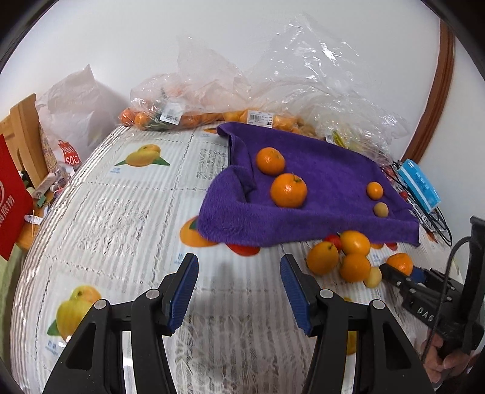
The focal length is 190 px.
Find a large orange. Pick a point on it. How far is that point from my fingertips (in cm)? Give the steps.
Where the fingertips would meet: at (239, 259), depth ~ 13.1 cm
Large orange: at (288, 190), depth ~ 20.0 cm
Forward = object depth - fingertip depth = 20.0 - 13.1 = 6.9 cm
Right of the fingertips ~ 5.4 cm
Down from the fingertips ~ -5.6 cm
Distance = sqrt(forward**2 + right**2 + down**2) = sqrt(6.9**2 + 5.4**2 + (-5.6)**2) = 10.4 cm
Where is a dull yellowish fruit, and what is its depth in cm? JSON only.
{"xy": [374, 278], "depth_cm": 16.0}
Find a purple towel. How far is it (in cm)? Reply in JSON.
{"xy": [238, 211], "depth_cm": 16.8}
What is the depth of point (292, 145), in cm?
32.6
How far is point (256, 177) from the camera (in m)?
0.255
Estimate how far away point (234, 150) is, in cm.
25.3
